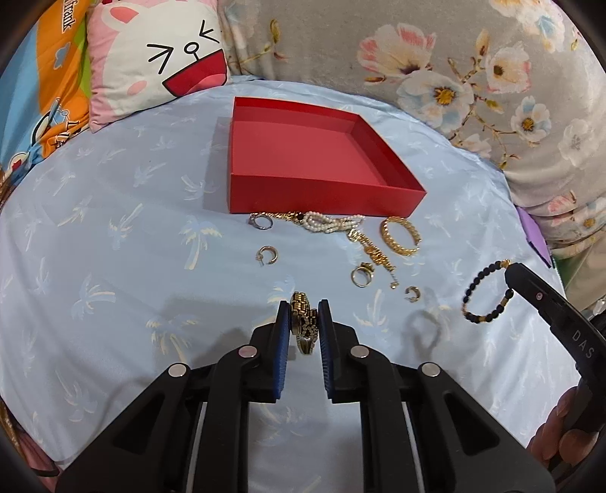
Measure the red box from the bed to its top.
4.9 cm.
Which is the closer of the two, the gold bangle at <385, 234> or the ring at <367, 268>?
The ring.
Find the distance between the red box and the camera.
32.1 cm.
